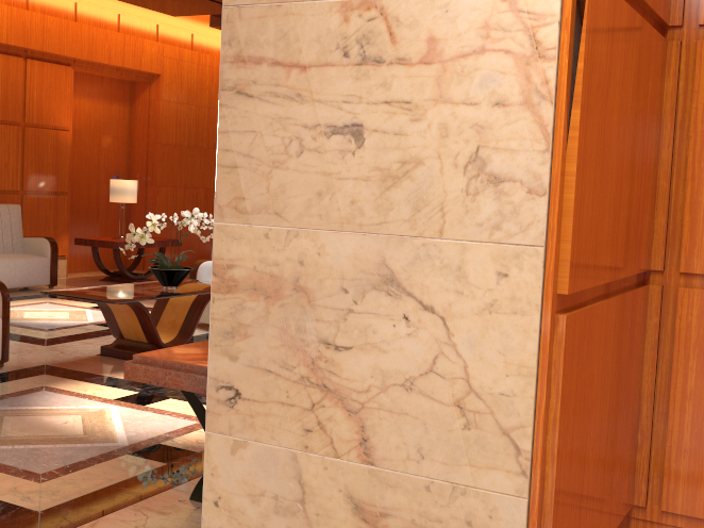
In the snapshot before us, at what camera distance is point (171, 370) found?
3.63 m

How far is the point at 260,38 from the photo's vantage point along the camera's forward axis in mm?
2533

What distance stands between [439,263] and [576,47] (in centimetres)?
62

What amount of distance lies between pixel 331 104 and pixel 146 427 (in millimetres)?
2993

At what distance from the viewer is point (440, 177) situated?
232cm

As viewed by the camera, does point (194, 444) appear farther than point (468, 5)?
Yes

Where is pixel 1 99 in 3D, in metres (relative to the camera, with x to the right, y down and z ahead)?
(-4.01, -1.88, 10.59)

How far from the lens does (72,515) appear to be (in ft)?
11.8

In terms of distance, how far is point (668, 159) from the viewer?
3146 millimetres

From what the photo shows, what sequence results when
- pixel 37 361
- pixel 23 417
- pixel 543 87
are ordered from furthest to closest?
pixel 37 361 → pixel 23 417 → pixel 543 87

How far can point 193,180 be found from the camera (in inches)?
539

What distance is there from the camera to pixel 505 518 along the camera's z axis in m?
2.28

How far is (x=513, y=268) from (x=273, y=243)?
67 centimetres

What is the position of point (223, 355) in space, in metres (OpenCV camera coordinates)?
(-0.36, 0.26, 2.64)

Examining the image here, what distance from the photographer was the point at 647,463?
3227 mm

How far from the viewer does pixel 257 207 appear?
8.41 feet

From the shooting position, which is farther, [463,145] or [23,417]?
[23,417]

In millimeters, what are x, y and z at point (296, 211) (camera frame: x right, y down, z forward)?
(-149, -141, 2508)

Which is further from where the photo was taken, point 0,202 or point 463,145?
point 0,202

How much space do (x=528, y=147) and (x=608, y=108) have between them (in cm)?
37

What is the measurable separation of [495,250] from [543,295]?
0.51 feet

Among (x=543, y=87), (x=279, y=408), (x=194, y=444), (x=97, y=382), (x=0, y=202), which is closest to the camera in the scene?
(x=543, y=87)

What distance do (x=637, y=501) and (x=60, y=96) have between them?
32.0 feet
